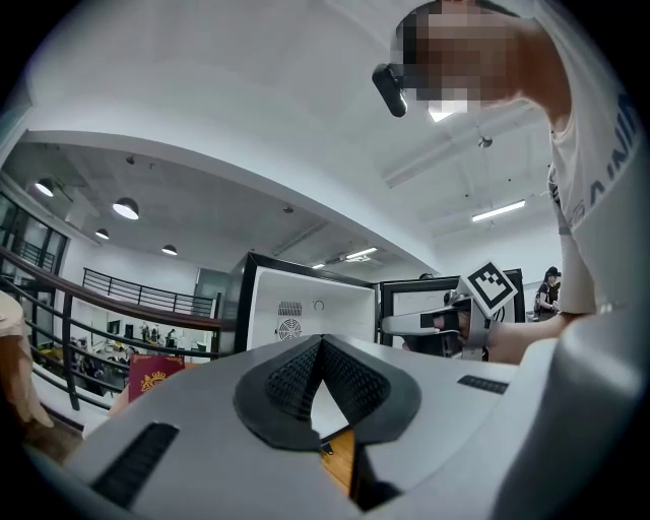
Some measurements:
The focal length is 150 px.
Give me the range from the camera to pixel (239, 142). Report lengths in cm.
about 109.3 centimeters
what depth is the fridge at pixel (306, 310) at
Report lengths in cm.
about 54.9 centimeters
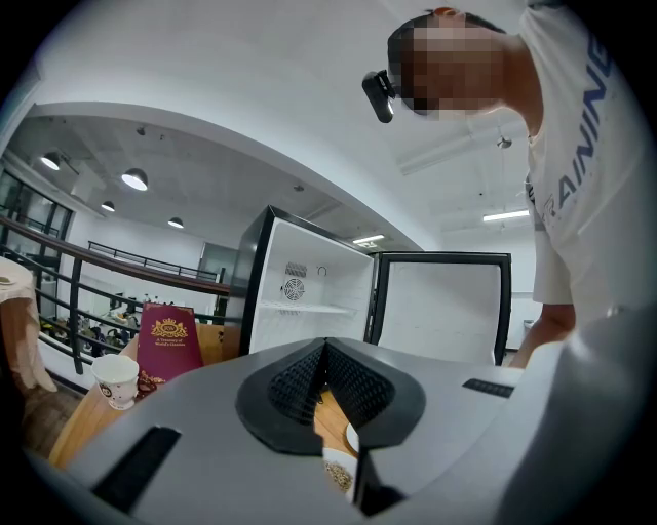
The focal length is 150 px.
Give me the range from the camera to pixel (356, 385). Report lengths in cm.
about 7.1 centimeters
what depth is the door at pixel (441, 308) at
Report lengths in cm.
about 37.4 centimeters
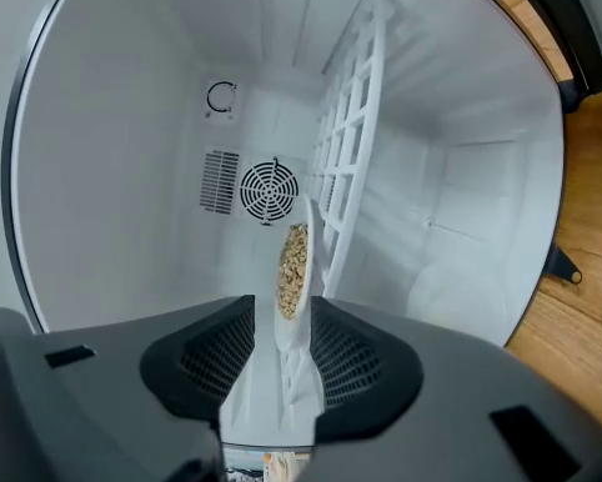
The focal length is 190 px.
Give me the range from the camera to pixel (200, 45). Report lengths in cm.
about 12.7 centimeters
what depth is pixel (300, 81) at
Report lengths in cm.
about 19.7 centimeters
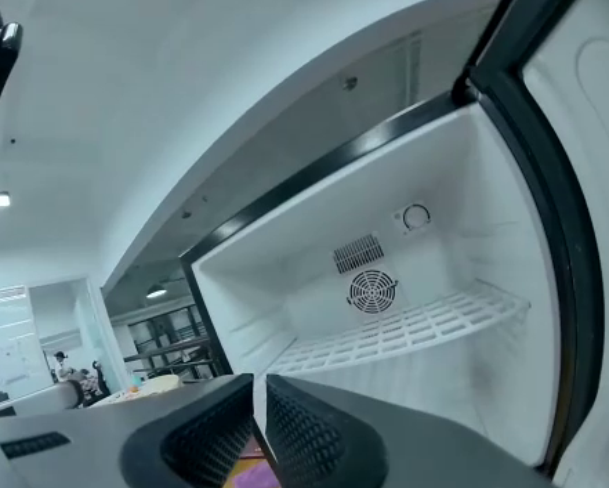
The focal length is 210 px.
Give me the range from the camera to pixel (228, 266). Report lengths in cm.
about 29.8 centimeters
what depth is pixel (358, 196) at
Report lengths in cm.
about 26.6 centimeters
